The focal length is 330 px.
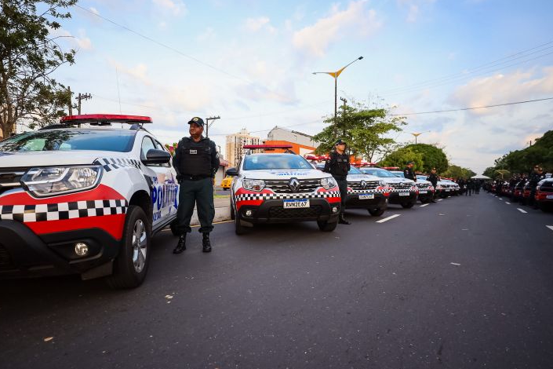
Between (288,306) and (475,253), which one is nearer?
(288,306)

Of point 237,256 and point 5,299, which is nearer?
point 5,299

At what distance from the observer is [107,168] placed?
2642 millimetres

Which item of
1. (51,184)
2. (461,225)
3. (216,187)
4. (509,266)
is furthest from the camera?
(216,187)

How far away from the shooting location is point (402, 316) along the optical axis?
8.06ft

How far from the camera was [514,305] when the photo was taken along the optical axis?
8.94ft

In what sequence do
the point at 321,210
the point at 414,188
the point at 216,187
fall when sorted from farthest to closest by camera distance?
the point at 216,187, the point at 414,188, the point at 321,210

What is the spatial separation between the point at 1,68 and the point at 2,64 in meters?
0.18

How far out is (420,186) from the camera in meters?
15.3

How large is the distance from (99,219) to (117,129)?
78.0 inches

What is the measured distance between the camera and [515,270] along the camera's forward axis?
3785 millimetres

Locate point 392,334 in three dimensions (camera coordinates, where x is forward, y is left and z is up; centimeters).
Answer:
(217, -77, -99)

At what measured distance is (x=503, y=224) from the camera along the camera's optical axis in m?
8.00

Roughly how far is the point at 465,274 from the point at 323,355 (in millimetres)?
2450

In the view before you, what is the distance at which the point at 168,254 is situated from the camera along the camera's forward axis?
14.2ft

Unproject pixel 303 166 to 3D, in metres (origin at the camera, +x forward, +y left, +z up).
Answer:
(6.45, -0.52, 0.34)

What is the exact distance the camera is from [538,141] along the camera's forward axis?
234 feet

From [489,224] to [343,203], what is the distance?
11.6 feet

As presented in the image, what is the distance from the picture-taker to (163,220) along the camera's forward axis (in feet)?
14.6

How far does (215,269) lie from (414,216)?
24.5ft

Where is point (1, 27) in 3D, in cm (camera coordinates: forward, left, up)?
(769, 653, 372)

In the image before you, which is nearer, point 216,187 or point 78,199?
point 78,199

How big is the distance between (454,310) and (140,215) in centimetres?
281
